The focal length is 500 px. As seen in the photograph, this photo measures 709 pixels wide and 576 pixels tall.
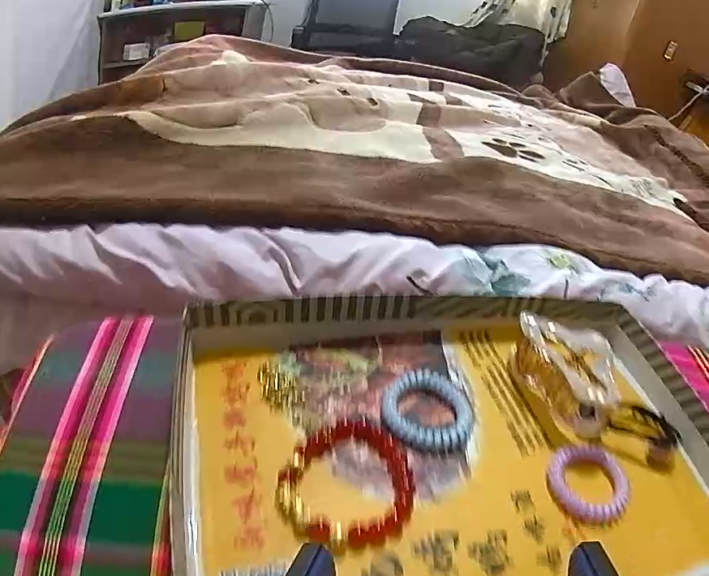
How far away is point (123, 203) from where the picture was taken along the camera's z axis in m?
0.532

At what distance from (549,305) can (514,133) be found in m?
0.915

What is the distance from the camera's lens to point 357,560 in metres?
0.200

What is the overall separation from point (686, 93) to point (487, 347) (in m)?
2.106

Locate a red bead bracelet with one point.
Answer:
[348,479]

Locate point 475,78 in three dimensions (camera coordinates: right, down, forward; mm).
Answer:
(404, -811, 1732)

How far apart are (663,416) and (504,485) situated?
5.67 inches

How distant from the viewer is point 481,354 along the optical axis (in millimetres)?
334

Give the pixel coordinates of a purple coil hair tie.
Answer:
(585, 483)

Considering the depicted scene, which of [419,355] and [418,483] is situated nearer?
[418,483]

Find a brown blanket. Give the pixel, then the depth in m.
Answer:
(315, 171), 0.695 m

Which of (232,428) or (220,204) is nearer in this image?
(232,428)

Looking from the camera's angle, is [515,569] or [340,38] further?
[340,38]

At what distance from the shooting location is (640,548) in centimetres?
21.1

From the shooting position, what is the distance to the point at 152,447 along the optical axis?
0.248 m

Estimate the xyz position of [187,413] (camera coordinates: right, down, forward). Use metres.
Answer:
(-0.094, 0.063, 0.260)

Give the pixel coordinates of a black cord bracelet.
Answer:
(644,431)

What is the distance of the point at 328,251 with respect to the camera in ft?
1.739

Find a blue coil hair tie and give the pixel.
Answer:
[427, 410]

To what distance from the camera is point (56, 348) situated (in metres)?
0.304

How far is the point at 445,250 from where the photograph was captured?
0.566 meters

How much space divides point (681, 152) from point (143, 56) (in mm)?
2239

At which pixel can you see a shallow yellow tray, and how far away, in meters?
(640,569), 0.199 meters
